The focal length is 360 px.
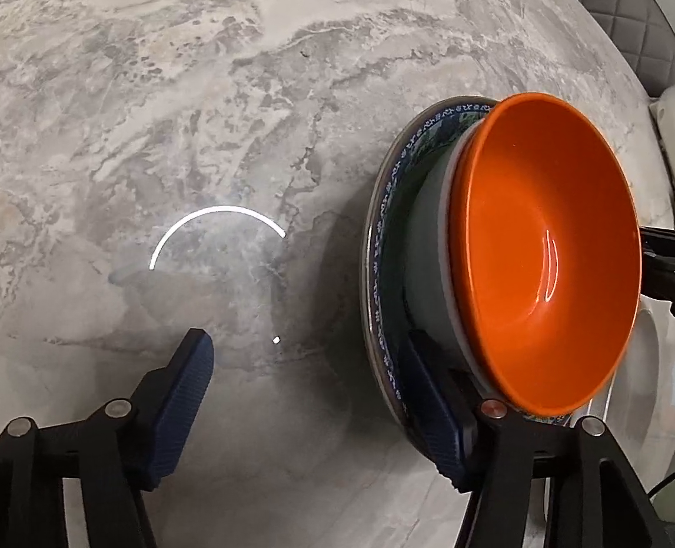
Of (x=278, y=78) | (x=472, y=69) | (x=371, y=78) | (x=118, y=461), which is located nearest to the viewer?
(x=118, y=461)

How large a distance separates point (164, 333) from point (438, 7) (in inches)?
10.28

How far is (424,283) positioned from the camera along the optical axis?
99 millimetres

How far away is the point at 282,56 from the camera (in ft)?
0.486

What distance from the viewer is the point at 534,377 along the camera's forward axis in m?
0.119

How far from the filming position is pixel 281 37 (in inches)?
5.86

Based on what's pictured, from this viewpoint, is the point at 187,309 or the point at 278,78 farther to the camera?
the point at 278,78

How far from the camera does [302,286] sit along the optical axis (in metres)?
0.143

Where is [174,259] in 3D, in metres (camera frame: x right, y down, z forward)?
(-0.059, -0.005, 0.124)

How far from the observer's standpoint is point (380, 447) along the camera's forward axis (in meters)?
0.152

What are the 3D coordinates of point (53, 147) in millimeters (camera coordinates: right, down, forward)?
(-111, -48, 105)

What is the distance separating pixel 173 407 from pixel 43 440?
0.118ft

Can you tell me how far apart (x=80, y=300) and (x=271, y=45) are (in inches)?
5.52

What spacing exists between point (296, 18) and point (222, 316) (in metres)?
0.150

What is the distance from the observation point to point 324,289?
0.483ft

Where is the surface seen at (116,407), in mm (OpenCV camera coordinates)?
(-51, 33, 71)

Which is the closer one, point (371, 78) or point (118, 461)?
point (118, 461)

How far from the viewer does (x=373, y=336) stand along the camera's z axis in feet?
0.305

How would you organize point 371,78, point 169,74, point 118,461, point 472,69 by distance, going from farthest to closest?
point 472,69, point 371,78, point 169,74, point 118,461

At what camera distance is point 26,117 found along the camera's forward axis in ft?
0.325

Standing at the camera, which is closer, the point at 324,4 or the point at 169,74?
the point at 169,74

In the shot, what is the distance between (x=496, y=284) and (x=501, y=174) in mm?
42

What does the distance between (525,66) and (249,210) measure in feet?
0.846
